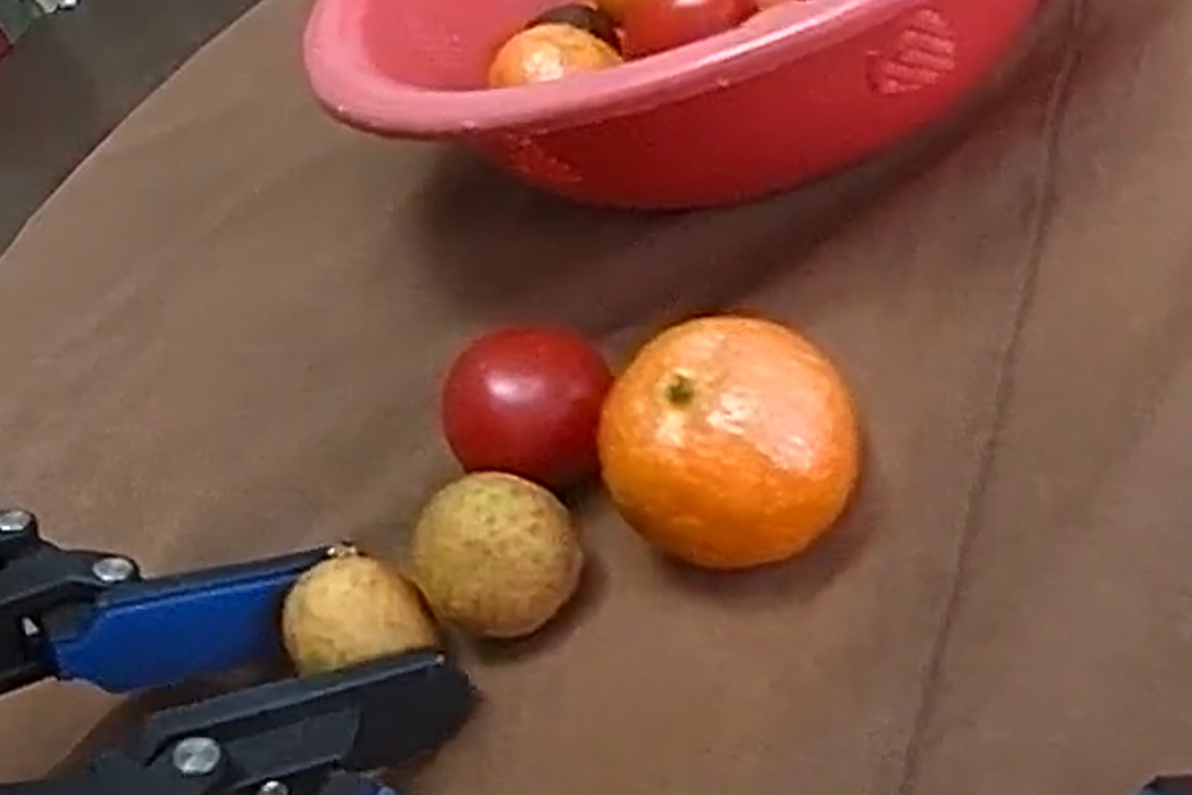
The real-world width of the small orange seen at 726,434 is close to 0.039 m.
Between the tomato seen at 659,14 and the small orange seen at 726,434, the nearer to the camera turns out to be the small orange.
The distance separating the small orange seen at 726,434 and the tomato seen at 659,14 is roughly 0.134 m.
